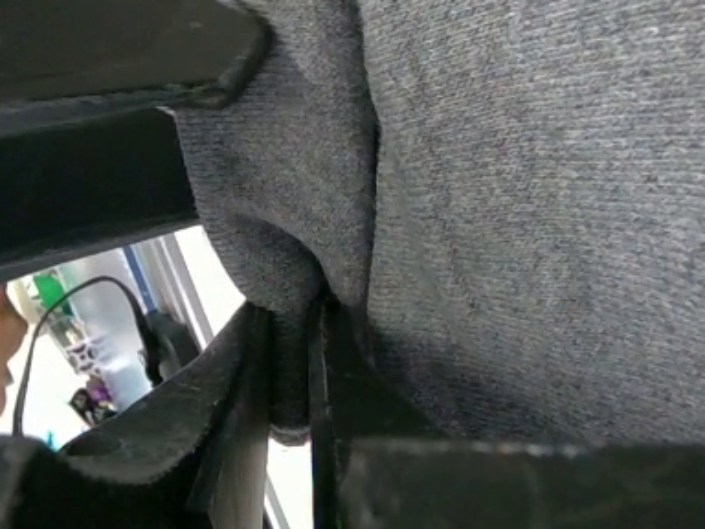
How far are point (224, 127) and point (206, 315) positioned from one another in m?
0.169

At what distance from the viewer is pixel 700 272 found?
0.077 m

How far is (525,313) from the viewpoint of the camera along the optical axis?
0.328 ft

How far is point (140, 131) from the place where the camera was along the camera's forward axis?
147 millimetres

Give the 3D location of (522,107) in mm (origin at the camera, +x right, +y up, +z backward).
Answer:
(21, 19, -87)

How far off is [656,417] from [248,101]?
7.8 cm

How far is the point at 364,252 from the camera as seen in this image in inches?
4.97

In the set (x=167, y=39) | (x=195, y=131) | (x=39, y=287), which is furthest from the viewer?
(x=39, y=287)

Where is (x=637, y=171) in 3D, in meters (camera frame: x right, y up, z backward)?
(0.031, 0.010, -0.079)

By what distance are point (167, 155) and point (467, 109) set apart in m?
0.074

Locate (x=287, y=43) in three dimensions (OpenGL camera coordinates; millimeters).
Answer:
(-10, 34, -109)

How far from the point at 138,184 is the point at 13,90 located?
5.4cm

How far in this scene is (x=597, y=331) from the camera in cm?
9.1

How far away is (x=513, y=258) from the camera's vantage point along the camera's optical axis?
98 millimetres

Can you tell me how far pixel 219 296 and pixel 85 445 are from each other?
18.6 centimetres

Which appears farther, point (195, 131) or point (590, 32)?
point (195, 131)

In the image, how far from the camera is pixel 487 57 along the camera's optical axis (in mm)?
89

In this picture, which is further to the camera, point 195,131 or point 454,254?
point 195,131

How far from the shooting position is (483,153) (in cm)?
9.5

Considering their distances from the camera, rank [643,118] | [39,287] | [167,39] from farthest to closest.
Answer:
1. [39,287]
2. [167,39]
3. [643,118]

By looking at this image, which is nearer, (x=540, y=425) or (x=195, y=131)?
(x=540, y=425)

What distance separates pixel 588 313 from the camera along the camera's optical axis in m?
0.091

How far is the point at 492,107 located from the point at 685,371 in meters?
0.038
